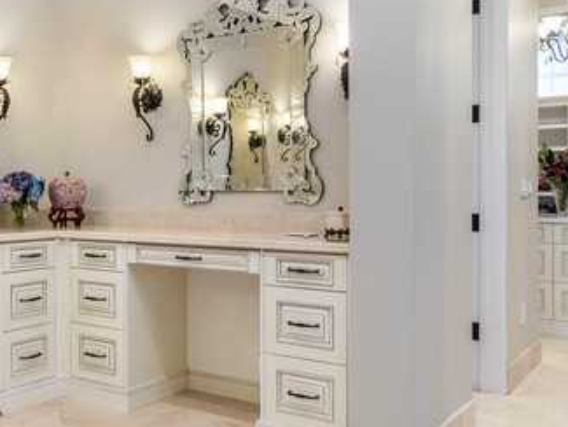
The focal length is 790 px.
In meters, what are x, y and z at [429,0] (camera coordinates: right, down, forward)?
(0.54, -0.84, 3.30)

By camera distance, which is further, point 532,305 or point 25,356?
point 532,305

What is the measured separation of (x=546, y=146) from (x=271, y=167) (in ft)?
13.0

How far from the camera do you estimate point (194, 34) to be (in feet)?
14.4

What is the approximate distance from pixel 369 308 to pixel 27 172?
7.56 ft

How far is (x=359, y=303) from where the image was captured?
326cm

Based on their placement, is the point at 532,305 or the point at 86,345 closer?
the point at 86,345

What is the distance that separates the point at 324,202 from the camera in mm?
4099

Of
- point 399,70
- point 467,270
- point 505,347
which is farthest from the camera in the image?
point 505,347

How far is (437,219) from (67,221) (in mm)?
2204

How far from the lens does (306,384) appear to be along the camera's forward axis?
3.43 meters

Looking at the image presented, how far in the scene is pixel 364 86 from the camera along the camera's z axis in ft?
10.6

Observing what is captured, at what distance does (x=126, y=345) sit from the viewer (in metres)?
3.92

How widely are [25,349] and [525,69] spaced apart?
10.6ft

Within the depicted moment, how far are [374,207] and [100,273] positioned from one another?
152 cm

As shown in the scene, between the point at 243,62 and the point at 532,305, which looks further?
the point at 532,305

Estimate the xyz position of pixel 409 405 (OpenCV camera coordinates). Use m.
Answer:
(0.45, 0.72, 3.17)

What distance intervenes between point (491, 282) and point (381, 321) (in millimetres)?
1491

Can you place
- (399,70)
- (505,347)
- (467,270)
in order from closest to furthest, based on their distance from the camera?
(399,70)
(467,270)
(505,347)

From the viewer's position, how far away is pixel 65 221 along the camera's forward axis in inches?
179

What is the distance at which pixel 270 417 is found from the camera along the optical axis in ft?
11.6

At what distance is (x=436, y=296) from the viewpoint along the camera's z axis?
3.36m

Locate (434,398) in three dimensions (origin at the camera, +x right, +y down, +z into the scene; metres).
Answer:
(0.56, 0.73, 3.36)
